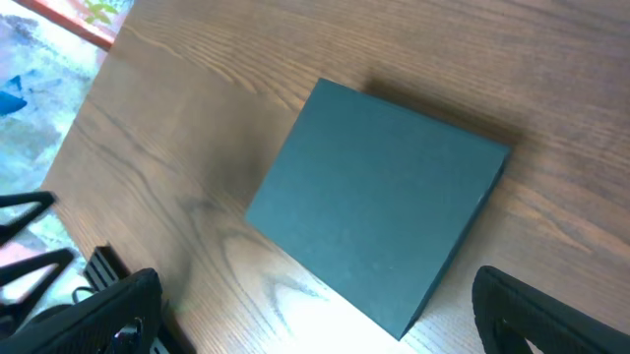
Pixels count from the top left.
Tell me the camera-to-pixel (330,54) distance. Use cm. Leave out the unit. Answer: 45.6
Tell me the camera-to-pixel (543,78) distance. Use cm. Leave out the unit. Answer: 32.4
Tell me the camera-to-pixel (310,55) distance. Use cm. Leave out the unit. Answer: 47.2
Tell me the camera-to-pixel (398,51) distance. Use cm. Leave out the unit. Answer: 40.7
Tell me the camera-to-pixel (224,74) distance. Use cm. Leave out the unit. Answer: 55.2
